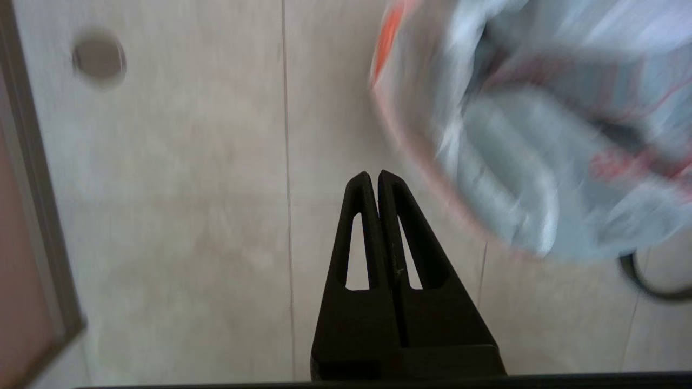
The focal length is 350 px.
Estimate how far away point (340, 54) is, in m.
0.459
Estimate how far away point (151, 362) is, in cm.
53.9
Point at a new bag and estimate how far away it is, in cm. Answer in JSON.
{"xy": [540, 134], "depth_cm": 27.4}
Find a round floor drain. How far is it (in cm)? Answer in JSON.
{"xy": [100, 57], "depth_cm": 42.6}
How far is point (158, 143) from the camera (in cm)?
46.0
